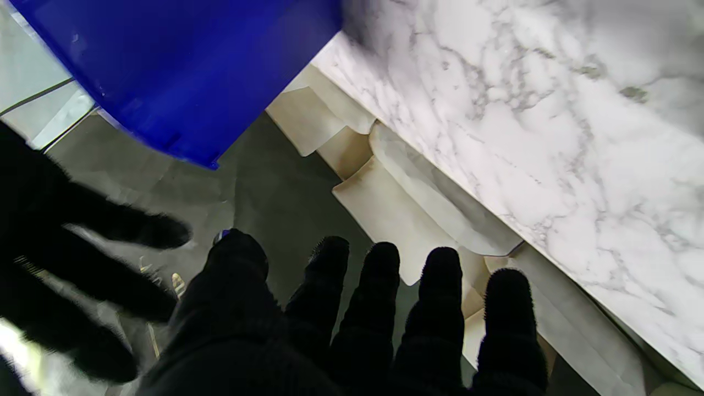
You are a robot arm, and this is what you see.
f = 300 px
estimated depth of point <394, 46> = 0.322 meters
point <221, 52> vs point <478, 124> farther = Point <478, 124>
point <565, 312> behind point <442, 53> (depth) = 0.326 meters
